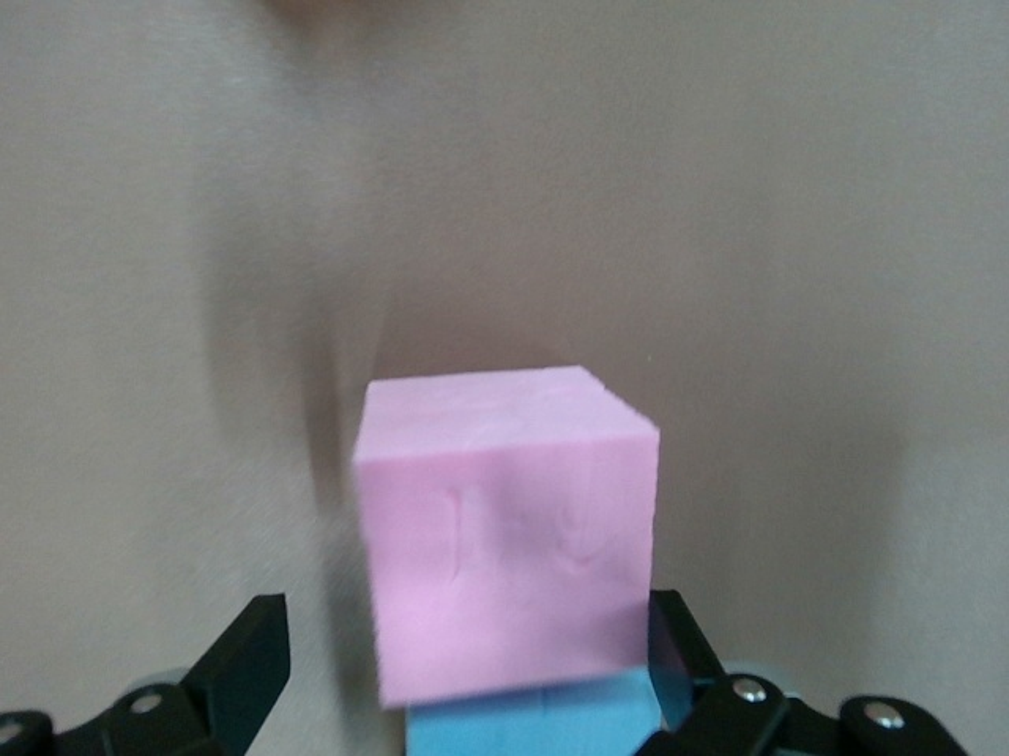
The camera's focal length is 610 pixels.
The true width of the pink block @ column 506, row 484 is 5.9 cm.
The light blue block @ column 596, row 717 sits 14.6 cm from the camera.
The z-distance from the camera to the pink block @ column 506, row 484 is 12.0 cm.
